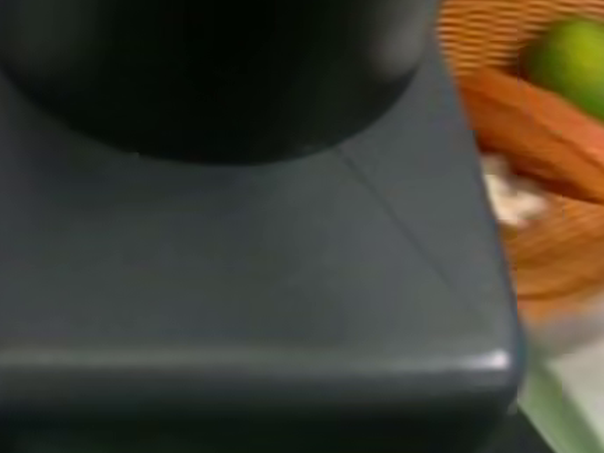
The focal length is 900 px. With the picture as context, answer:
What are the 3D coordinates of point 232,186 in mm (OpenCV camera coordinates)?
(-5, -3, 64)

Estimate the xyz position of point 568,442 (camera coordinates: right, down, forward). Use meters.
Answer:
(0.130, 0.110, 0.515)

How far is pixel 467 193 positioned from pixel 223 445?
2.5 centimetres

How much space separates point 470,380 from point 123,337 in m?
0.022

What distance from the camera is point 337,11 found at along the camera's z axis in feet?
0.184

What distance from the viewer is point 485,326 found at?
0.208 feet

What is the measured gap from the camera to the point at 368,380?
0.060 m

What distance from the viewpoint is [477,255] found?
6.6 cm

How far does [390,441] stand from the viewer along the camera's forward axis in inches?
2.54

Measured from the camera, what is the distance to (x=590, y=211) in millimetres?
582

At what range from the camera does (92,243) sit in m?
0.059

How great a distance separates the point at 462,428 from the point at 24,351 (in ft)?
0.096

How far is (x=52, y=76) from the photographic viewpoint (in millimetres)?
60

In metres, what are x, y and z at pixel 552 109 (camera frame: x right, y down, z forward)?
(0.129, -0.064, 0.533)

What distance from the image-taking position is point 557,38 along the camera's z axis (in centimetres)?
59.3

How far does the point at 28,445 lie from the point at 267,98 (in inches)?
1.09

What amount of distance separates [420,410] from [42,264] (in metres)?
0.026
